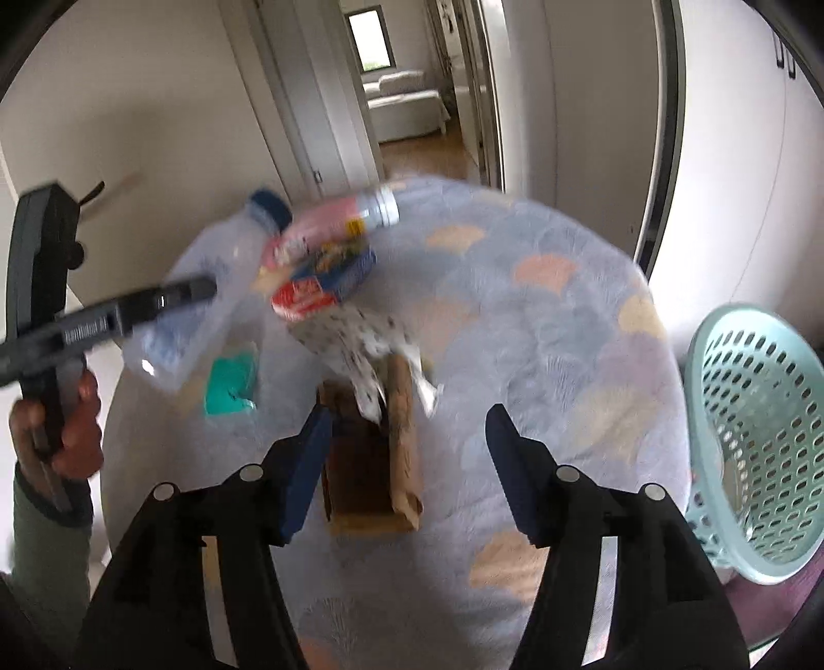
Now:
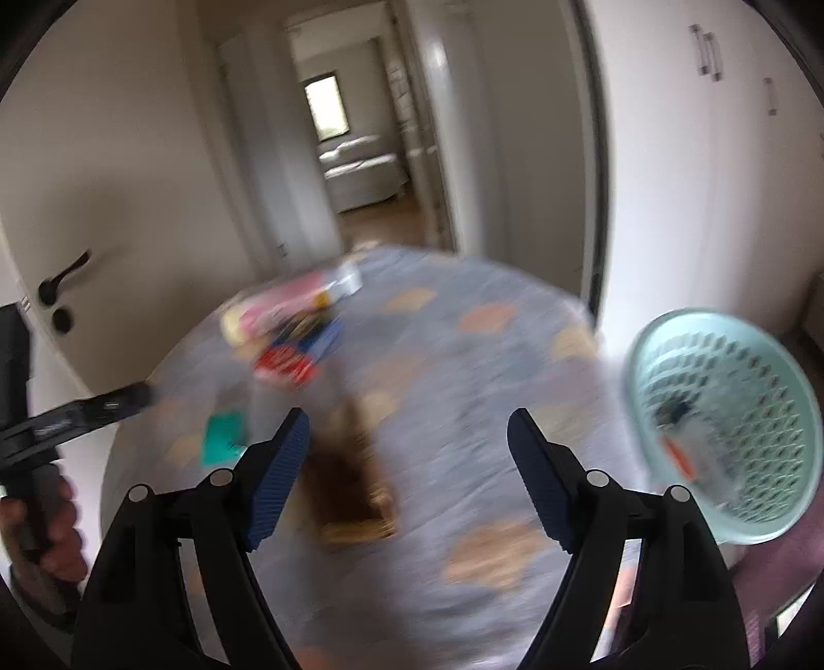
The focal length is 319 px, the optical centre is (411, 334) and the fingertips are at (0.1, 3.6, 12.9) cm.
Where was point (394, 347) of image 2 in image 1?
[435, 291]
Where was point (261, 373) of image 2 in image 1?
[279, 309]
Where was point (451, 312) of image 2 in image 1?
[504, 258]
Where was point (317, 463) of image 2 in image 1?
[340, 431]
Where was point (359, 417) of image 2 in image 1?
[389, 373]
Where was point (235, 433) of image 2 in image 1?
[243, 381]
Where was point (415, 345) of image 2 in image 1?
[460, 291]
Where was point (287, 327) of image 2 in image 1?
[313, 258]
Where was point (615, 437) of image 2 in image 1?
[677, 437]
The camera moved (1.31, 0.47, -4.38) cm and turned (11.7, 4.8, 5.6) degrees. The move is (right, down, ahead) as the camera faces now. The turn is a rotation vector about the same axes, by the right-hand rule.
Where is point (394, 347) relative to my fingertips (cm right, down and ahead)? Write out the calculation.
Match in image 1: (435, 291)
Lens distortion: small
With the camera's turn undone = (435, 291) rotated by (-11.7, -4.8, -5.6) degrees = (407, 356)
Parallax in x = 407 - 394 = 13 px
Pixels from centre = 407 - 411 = -4 px
Depth = (focal length * move right - pixels from centre * move ahead) / parallax = (319 * 1.31 - (-4) * (-4.38)) / 13 = (417.89 - 17.52) / 13 = 400.37 / 13 = 30.8 cm
Right of the camera = (x - centre x) * depth / focal length = (394 - 411) * 30.8 / 319 = -1.6 cm
Down from the camera = (y - centre y) * depth / focal length = (347 - 334) * 30.8 / 319 = 1.3 cm
Offset = (right, down, depth) - fingertips = (-1.6, 1.3, 30.8) - (0.1, 3.6, 12.9) = (-1.7, -2.3, 17.9) cm
If I closed now, would that point be between the fingertips? no
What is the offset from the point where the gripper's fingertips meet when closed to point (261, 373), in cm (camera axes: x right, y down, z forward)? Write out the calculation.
Match in image 1: (279, 309)
Lens distortion: too large to triangulate
Depth by eye: about 29.3 cm
Right of the camera: about -15.0 cm
Down from the camera: about 3.9 cm
Offset = (right, down, depth) - fingertips = (-15.0, 3.9, 29.3) - (0.1, 3.6, 12.9) = (-15.1, 0.3, 16.4) cm
If I closed now, would that point be between the fingertips? no
